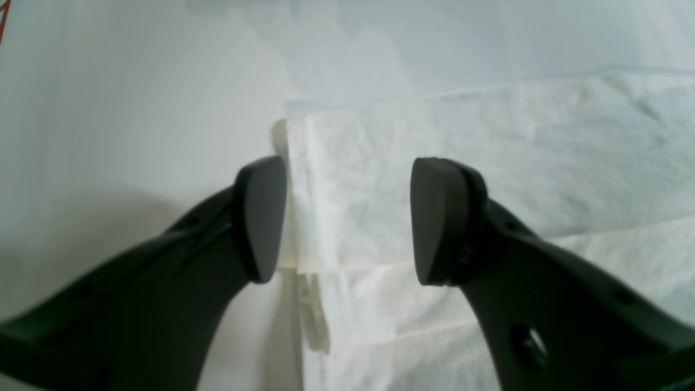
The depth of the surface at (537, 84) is 7.6 inches.
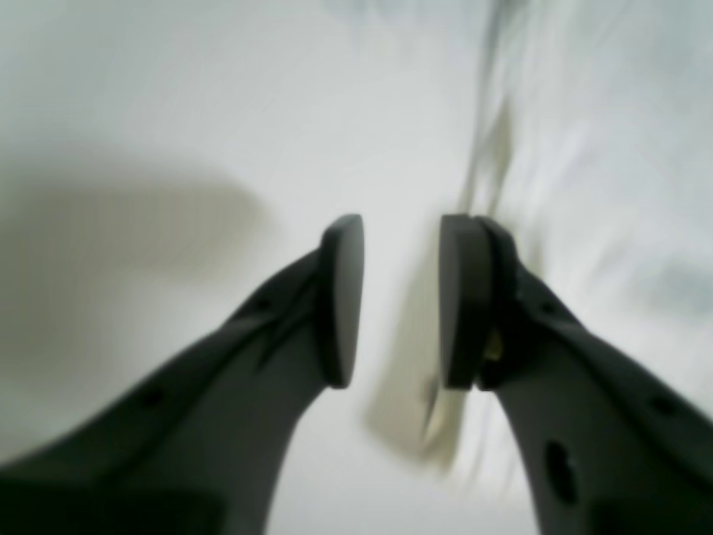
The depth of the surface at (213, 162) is 6.6 inches.
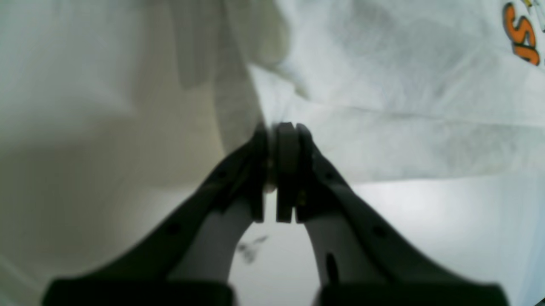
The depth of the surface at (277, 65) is 5.3 inches.
